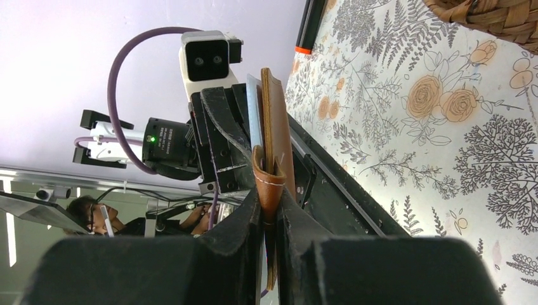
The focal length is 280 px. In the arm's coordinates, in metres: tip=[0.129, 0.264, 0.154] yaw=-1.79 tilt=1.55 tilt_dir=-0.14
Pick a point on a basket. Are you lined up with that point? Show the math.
Basket: pixel (505, 18)
Where the gripper would land if it went straight down: (480, 218)
Offset right in the image ≈ 0.093 m
Offset up in the image ≈ 0.059 m
Image right, in the arm's axes = (cos(yaw), sin(yaw)) = (cos(-1.79), sin(-1.79)) = (-0.217, -0.976)
Image up, in the arm's axes = (-sin(yaw), cos(yaw)) = (0.976, -0.217)
Move = offset right * image right + offset up * image up = 0.093 * (-0.217, -0.976) + 0.059 * (0.976, -0.217) = (0.037, -0.104) m
New position = tip + move = (0.129, 0.264) + (0.037, -0.104) = (0.166, 0.160) m
Length of the move = sqrt(0.037^2 + (-0.104)^2) = 0.110 m
Lined up (within 0.02 m)? 0.110 >= 0.02, so no
